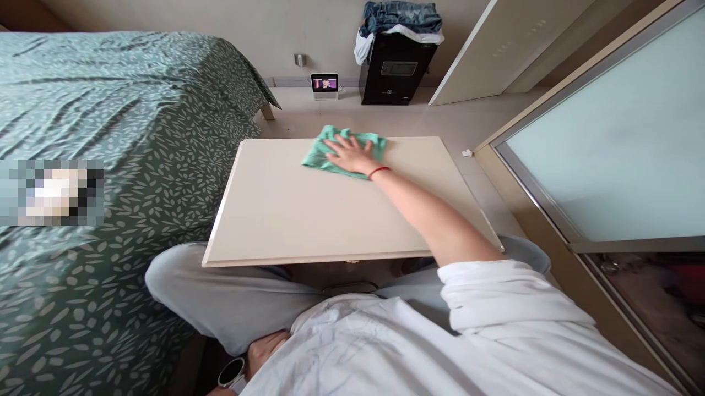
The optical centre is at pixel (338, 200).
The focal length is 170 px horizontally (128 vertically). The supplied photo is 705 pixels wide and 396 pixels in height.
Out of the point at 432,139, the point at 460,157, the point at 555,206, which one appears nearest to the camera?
the point at 432,139

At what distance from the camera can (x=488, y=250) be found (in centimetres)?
21.6

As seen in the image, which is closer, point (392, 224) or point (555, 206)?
point (392, 224)

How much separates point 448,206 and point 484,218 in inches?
7.05

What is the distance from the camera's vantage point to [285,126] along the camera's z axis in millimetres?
1231

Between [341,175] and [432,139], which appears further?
[432,139]

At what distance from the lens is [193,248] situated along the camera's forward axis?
1.075 ft

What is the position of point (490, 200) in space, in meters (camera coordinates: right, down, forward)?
(1.034, 0.000, 1.162)

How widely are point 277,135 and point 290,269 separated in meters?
1.21

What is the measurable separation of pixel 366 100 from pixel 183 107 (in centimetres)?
128.6

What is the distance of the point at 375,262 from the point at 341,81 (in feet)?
6.24

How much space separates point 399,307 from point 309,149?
1.597ft

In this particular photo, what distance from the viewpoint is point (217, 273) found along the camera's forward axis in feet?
1.05

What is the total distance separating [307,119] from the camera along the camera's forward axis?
1298 mm

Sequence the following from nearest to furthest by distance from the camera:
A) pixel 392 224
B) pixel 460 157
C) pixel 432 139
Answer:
pixel 392 224
pixel 432 139
pixel 460 157

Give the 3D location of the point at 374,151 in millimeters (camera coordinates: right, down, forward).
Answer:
(92, -161, 430)

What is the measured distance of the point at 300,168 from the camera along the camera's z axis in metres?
0.40

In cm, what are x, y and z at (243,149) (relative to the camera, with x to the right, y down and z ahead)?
(-23.8, -16.9, 43.0)

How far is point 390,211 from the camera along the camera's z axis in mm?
362

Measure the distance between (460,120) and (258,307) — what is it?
2.27 m

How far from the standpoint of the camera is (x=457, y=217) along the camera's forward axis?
0.786 feet

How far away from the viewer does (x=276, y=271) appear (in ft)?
1.42

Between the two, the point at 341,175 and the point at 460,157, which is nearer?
the point at 341,175
